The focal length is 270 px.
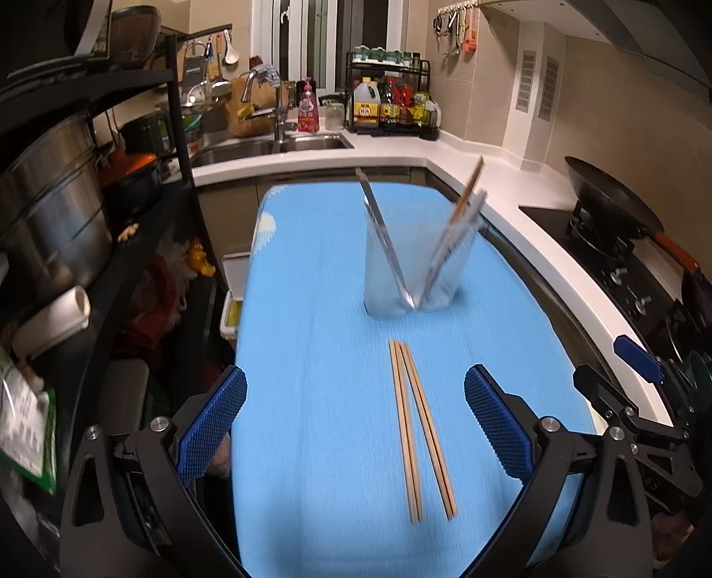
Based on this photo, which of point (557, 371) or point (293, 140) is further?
point (293, 140)

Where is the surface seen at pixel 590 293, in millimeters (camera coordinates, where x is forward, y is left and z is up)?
(374, -438, -8)

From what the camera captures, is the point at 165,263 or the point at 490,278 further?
the point at 165,263

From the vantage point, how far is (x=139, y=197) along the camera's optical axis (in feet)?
1.660

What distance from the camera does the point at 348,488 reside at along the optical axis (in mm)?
227

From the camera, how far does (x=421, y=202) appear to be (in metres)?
0.668

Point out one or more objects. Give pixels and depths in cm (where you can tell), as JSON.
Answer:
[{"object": "black shelf", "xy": [152, 215], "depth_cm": 52.8}, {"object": "wok", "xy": [610, 201]}, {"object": "white counter", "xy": [512, 187], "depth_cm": 72.9}, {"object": "sink", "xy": [268, 145], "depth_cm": 110.0}, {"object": "blue cloth-covered table", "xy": [312, 356], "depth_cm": 34.8}, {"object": "clear glass cup", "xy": [417, 263]}]

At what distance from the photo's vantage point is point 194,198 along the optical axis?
751 millimetres

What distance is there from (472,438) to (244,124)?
1389 millimetres

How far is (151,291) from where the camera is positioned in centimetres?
58.1

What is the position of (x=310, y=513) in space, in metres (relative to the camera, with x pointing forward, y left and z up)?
(0.203, 0.046, -0.226)

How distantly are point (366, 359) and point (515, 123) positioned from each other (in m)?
1.151

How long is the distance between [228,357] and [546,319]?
1.039 meters

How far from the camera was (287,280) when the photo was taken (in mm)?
452

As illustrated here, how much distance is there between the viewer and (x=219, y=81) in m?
0.880

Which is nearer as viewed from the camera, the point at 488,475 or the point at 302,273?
the point at 488,475

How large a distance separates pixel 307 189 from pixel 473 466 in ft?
2.328

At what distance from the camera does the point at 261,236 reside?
549 mm
